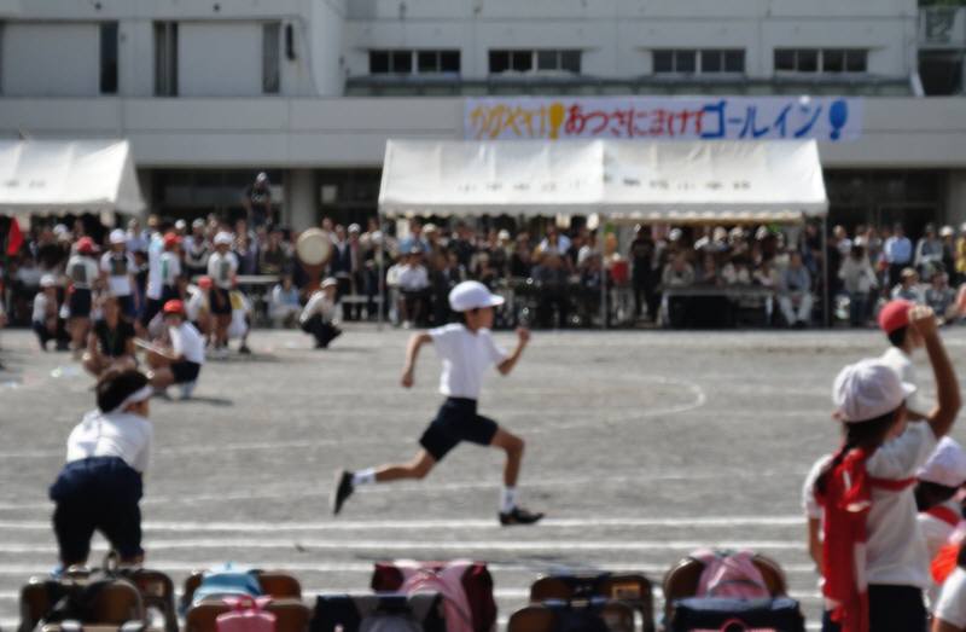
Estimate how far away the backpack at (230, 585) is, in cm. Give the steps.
Edge pixels: (191, 600), (262, 590)
Real size ≈ 27.1 cm
Size in the image = √((262 - 191)² + (600 - 590)²) = 72 px
Focal length ≈ 2090 px
Distance from the camera = focal length · real size / size in the image = 2090 · 27.1 / 72 = 786.7 cm
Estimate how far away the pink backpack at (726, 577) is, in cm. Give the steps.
Edge pixels: (696, 591), (770, 593)
Real size ≈ 27.9 cm
Size in the image = √((770 - 696)² + (593 - 591)²) = 74 px
Distance from the camera = focal length · real size / size in the image = 2090 · 27.9 / 74 = 788.0 cm
